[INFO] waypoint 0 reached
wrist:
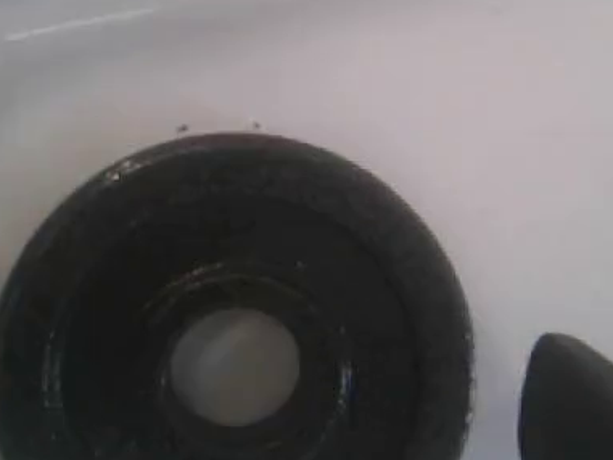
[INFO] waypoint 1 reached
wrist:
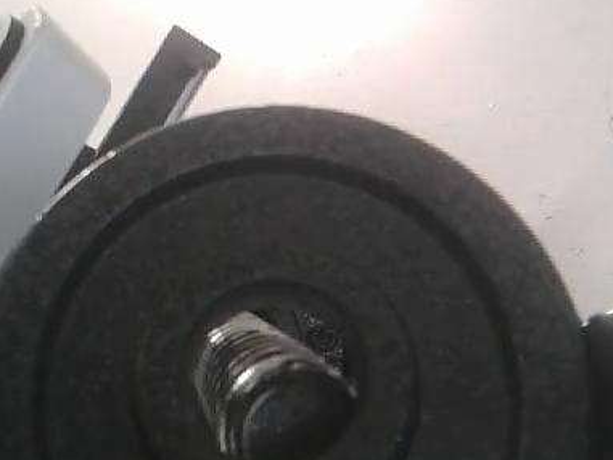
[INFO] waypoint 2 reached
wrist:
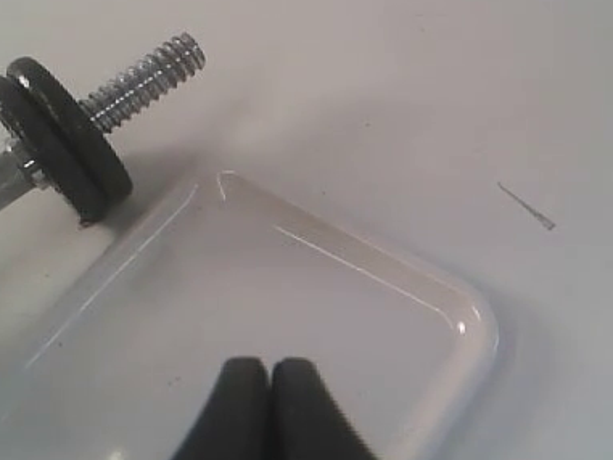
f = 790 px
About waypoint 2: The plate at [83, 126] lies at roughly 37cm from the camera.
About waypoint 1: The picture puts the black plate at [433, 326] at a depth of 10cm.
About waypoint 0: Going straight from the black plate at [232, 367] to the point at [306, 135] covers 5cm.
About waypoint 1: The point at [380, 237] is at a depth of 10cm.
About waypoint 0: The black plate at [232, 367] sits 14cm from the camera.
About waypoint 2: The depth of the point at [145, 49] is 52cm.
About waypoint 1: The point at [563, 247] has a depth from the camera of 30cm.
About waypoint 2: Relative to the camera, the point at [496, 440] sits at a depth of 34cm.
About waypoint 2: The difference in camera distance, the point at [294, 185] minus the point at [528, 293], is 6cm.
